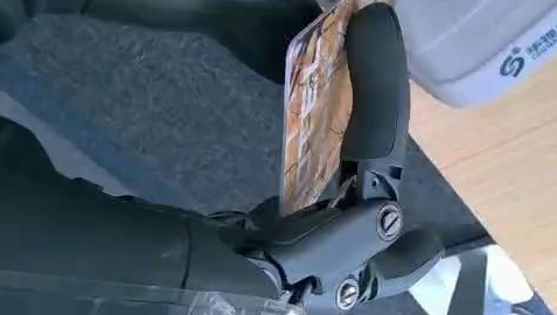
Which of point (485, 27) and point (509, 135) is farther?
point (509, 135)

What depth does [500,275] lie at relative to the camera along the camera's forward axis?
4.593ft

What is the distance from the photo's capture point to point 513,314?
1560 mm

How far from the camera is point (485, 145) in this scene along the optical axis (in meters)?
0.233

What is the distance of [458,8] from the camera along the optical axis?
164mm

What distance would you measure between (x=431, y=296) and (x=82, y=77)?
1.148 m

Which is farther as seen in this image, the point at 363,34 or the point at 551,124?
the point at 551,124

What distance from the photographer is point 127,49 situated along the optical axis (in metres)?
1.162

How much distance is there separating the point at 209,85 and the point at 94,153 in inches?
16.57

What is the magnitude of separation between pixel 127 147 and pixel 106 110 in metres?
0.123

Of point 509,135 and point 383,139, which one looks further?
point 509,135

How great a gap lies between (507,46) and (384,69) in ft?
0.226

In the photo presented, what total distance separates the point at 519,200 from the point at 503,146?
3.9cm

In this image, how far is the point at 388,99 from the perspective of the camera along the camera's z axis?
13.2cm

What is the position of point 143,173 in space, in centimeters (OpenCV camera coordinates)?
(-35.7, 3.8, 143.3)

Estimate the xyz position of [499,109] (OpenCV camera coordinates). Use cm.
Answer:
(10.0, -2.2, 21.8)

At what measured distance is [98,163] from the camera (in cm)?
143.7

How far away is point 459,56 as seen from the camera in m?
0.177

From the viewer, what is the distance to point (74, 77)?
1243mm

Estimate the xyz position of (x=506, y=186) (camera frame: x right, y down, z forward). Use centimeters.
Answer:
(11.6, 1.5, 24.7)

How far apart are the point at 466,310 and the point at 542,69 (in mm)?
1228
